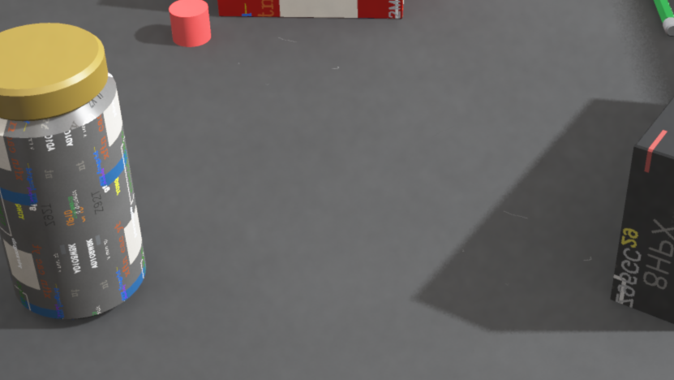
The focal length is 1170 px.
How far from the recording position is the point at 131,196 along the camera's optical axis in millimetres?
518

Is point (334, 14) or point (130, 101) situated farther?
point (334, 14)

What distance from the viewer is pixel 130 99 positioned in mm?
678

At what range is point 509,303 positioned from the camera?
0.532 metres

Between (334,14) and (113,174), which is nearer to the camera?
(113,174)

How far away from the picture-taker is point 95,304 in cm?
52.1

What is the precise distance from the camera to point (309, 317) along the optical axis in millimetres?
528

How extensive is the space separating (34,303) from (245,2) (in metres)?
0.291

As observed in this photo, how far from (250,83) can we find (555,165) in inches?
7.43

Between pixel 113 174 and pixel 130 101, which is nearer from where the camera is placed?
pixel 113 174

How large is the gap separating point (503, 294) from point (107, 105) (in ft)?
0.651

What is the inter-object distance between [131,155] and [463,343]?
22.3cm

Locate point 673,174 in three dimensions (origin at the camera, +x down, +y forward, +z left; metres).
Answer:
(-0.006, 0.476, -0.138)

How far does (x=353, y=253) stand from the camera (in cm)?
56.3

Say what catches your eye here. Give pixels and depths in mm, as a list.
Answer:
- jar (58,170): 475 mm
- cylinder (190,22): 714 mm

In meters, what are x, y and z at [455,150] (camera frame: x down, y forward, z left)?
(-0.021, 0.629, -0.064)

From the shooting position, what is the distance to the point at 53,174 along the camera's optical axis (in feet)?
1.561

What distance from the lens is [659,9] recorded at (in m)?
0.734
